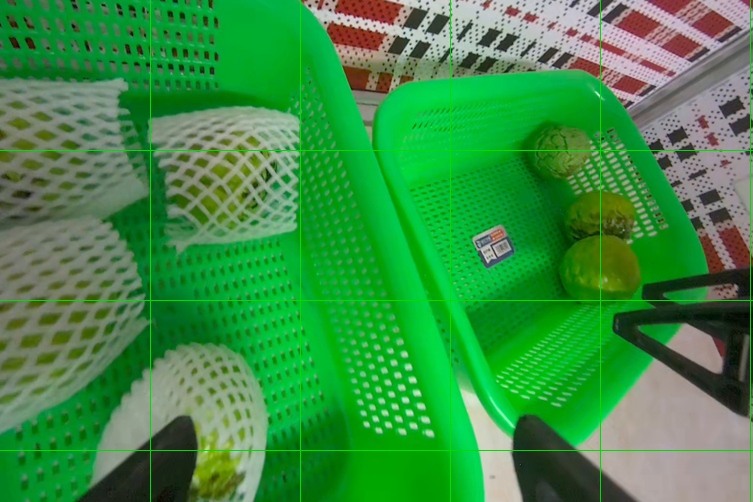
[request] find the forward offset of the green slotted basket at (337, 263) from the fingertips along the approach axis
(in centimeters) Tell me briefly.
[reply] About 14.7cm.
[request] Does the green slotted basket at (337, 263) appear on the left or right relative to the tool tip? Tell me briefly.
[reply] Easy: left.
